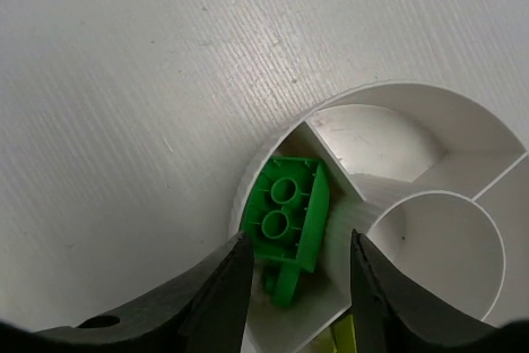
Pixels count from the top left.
[request] Should you shift left or right to be lined up with the white divided dish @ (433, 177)? Format: JSON
[reply] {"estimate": "right"}
[request] Report the distance the white divided dish lies ahead of the fingertips along the gripper's heading. Measure in centimetres. Format: JSON
[reply] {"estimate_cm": 7.9}
